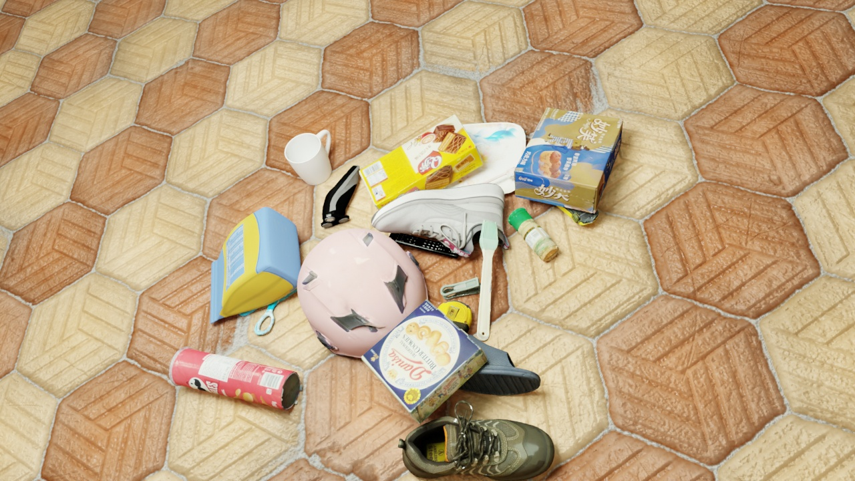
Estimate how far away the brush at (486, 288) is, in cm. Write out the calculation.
Edge pixels: (490, 220), (484, 340)
Actual size across the line of sight ≈ 21.4 cm
Apparent size = √((490 − 484)² + (340 − 220)²) = 120 px
Focal length ≈ 610 px
Depth = focal length × actual size ÷ apparent size = 610 × 21.4 ÷ 120 = 108.8 cm
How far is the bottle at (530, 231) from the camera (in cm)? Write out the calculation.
Edge pixels: (513, 210), (554, 258)
Actual size across the line of sight ≈ 11.6 cm
Apparent size = √((554 − 513)² + (258 − 210)²) = 63 px
Depth = focal length × actual size ÷ apparent size = 610 × 11.6 ÷ 63 = 112.3 cm
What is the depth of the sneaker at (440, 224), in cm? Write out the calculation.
Edge pixels: (371, 225), (503, 211)
Actual size across the line of sight ≈ 24.8 cm
Apparent size = √((503 − 371)² + (225 − 211)²) = 133 px
Depth = focal length × actual size ÷ apparent size = 610 × 24.8 ÷ 133 = 113.7 cm
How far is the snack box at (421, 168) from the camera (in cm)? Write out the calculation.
Edge pixels: (371, 197), (472, 139)
Actual size across the line of sight ≈ 23.5 cm
Apparent size = √((472 − 371)² + (197 − 139)²) = 116 px
Depth = focal length × actual size ÷ apparent size = 610 × 23.5 ÷ 116 = 123.6 cm
